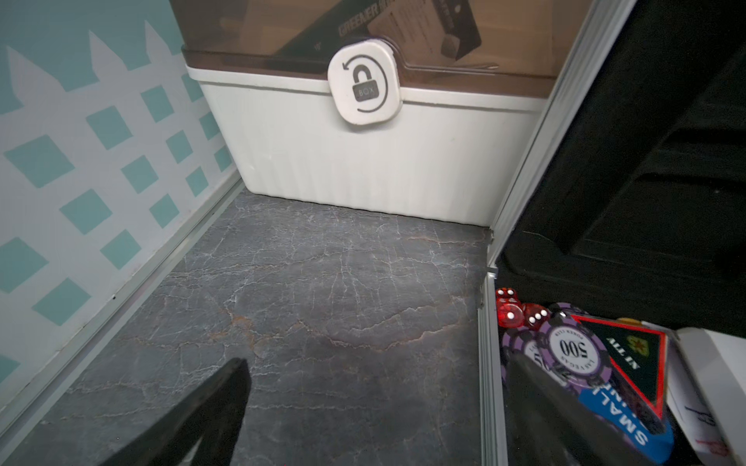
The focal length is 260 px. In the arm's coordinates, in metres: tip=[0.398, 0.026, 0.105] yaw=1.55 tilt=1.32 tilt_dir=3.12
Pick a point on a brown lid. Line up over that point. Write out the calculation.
Brown lid: pixel (490, 79)
Going straight down, the gripper lands at: (374, 439)
Gap right in the picture ≈ 0.075 m
Gap up in the picture ≈ 0.151 m
Picture right, in the arm's axes = (cos(yaw), sin(yaw)) = (cos(1.55), sin(1.55)) = (0.021, 1.000)
Picture up, in the arm's axes = (-sin(yaw), cos(yaw)) = (-1.000, 0.021)
Move = gap right × picture right + gap up × picture up = 0.075 × (0.021, 1.000) + 0.151 × (-1.000, 0.021) = (-0.149, 0.078) m
Target = tip + move = (0.398, 0.026) + (-0.149, 0.078) = (0.249, 0.104) m
Distance to move = √((-0.149)² + 0.078²) = 0.168 m
Already lined up (within 0.02 m)? 0.168 ≥ 0.02, so no
